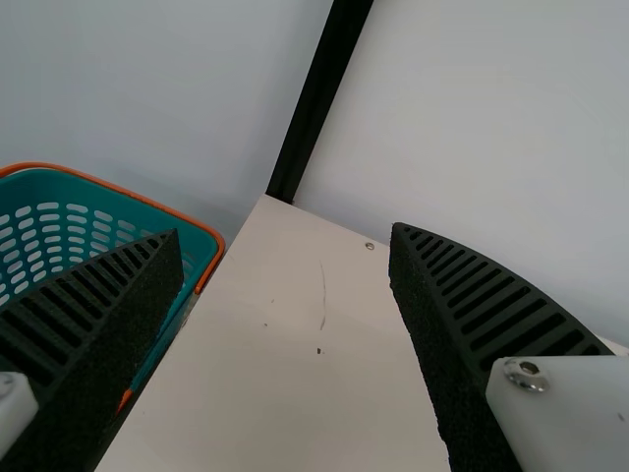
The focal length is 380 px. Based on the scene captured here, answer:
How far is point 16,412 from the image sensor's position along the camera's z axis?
0.06 metres

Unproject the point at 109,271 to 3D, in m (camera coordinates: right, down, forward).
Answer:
(-0.055, 0.011, 0.102)

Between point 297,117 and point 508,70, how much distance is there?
0.849 ft

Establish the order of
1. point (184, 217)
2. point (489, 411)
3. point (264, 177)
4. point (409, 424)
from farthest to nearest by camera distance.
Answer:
point (264, 177), point (184, 217), point (409, 424), point (489, 411)

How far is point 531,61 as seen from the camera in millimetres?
443

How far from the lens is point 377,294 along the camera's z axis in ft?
1.54

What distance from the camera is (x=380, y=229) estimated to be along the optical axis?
0.60 meters

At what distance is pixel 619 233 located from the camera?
1.786 feet

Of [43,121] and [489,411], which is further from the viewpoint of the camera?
[43,121]

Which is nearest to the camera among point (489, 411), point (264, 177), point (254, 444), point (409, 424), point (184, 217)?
point (489, 411)

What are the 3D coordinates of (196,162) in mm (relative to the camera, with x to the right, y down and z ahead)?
(-184, -104, 593)

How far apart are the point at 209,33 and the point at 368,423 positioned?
18.90 inches

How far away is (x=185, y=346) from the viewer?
0.33 meters

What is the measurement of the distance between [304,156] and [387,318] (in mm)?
233

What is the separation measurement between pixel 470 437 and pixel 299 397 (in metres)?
0.29

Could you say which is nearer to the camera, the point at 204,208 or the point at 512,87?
the point at 512,87

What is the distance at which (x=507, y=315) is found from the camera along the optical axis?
0.08m

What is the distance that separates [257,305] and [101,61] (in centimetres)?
41.6

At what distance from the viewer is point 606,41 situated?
1.384ft

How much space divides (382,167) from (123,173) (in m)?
0.42

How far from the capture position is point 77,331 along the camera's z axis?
82 millimetres

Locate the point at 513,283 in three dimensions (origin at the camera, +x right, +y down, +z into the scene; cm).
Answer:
(4.7, 1.3, 9.0)

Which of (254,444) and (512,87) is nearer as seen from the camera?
(254,444)
